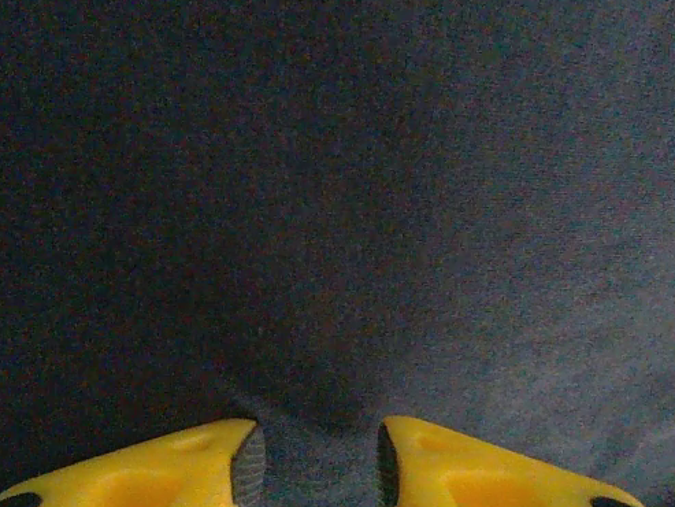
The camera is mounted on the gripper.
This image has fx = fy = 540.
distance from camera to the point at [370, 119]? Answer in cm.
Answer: 8.0 cm or so.
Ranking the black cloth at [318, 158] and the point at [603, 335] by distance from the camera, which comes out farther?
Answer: The point at [603, 335] is the more distant one.
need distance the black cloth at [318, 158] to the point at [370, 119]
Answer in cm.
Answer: Approximately 1.0 cm.
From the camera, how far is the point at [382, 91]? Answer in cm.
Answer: About 7.9 cm.
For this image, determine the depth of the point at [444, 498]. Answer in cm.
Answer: 6.5 cm, roughly.
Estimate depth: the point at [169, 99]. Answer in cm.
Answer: That's 6.4 cm.
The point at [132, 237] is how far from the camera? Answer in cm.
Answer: Close to 6.9 cm.
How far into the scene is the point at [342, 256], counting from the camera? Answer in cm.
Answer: The depth is 8.8 cm.
